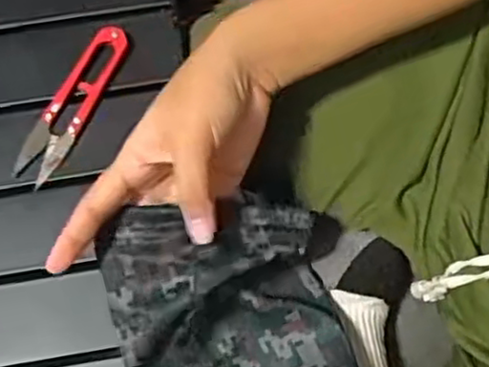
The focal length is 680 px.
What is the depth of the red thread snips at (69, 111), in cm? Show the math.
Edges: (125, 31), (34, 184)
True span ≈ 12.0 cm
Apparent span = √((125 - 34)² + (184 - 31)²) = 178 px
Distance = focal length × true span / apparent span = 680 × 12.0 / 178 = 45.8 cm
